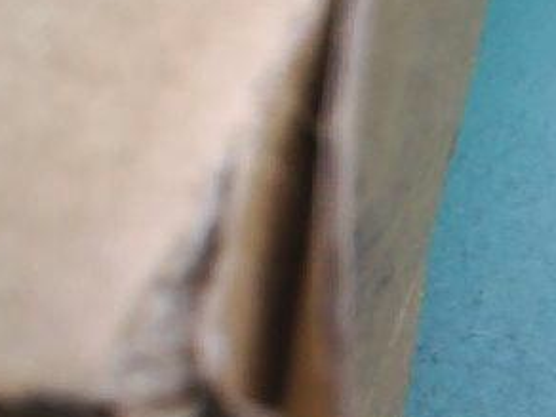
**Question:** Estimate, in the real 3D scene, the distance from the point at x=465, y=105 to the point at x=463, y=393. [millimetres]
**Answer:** 94 millimetres

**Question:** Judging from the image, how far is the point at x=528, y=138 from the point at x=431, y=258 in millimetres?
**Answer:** 51 millimetres

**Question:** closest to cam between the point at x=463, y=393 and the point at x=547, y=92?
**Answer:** the point at x=463, y=393

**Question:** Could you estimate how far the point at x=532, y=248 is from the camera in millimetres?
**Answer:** 262 millimetres

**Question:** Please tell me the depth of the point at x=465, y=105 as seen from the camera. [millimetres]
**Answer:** 290 millimetres

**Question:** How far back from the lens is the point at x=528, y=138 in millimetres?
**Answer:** 282 millimetres

